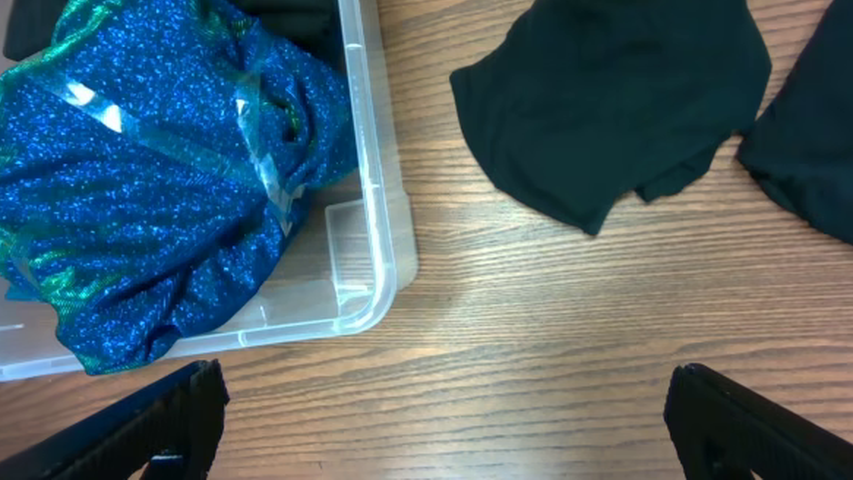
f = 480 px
The Euclidean distance from the gripper fingertips to the container seen at (343, 287) is 302 millimetres.
